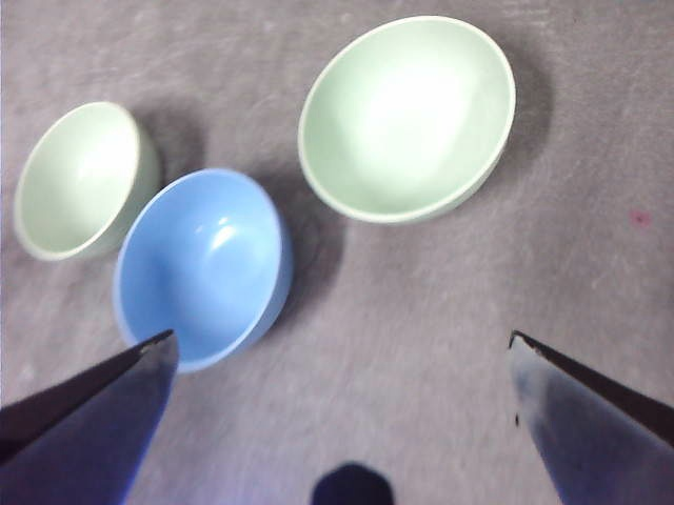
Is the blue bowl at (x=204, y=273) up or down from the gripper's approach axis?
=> Down
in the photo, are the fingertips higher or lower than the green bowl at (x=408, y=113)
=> Lower
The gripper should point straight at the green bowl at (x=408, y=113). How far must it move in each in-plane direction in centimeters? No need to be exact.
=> 5 cm to the right, 4 cm up
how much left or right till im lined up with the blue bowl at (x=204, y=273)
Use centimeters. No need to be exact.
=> 11 cm to the left
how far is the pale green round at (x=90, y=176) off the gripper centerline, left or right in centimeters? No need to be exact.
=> 24 cm to the left
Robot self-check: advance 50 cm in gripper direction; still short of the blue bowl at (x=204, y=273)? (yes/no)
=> No
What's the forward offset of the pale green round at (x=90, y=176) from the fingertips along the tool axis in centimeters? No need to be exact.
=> 32 cm
